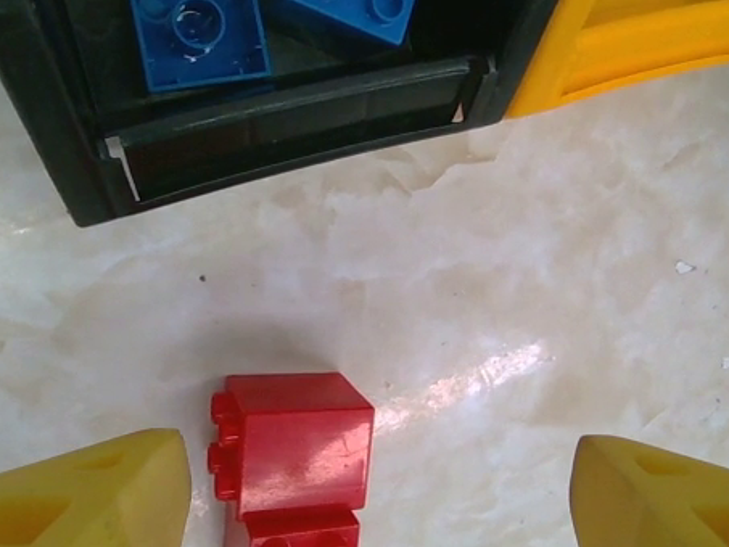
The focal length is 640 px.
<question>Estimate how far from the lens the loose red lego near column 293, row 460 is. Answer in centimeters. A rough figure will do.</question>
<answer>18 cm</answer>
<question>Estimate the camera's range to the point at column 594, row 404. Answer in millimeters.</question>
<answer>259 mm</answer>
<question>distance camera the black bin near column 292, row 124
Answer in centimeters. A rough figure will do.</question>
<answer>16 cm</answer>
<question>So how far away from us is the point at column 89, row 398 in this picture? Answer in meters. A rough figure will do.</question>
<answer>0.19 m</answer>
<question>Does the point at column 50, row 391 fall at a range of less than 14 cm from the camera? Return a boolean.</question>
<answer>false</answer>
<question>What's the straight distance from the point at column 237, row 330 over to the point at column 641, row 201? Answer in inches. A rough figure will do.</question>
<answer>6 in</answer>
